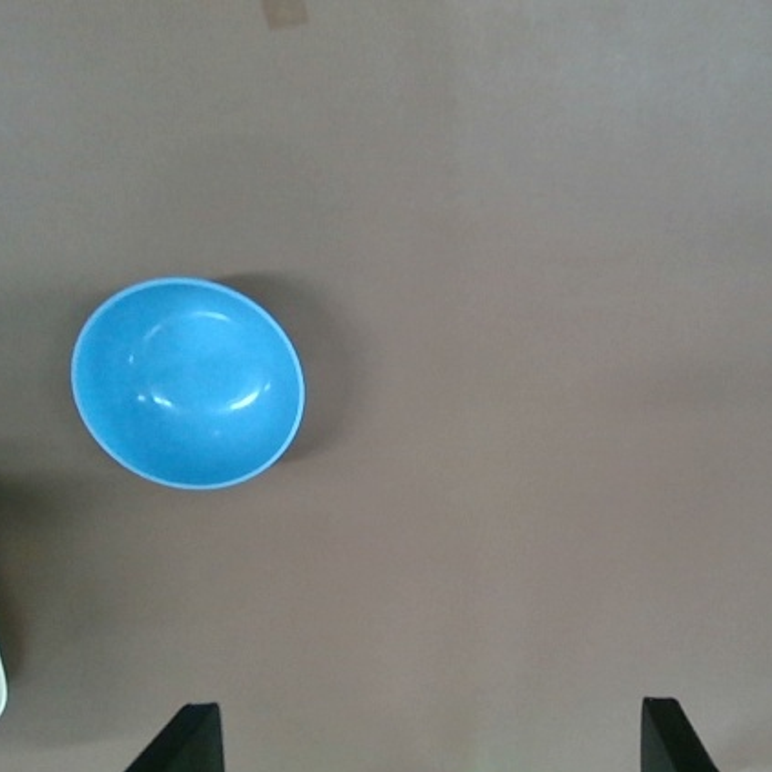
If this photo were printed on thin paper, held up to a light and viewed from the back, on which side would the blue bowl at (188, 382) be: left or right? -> right
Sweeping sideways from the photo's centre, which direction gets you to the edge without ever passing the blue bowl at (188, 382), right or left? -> right
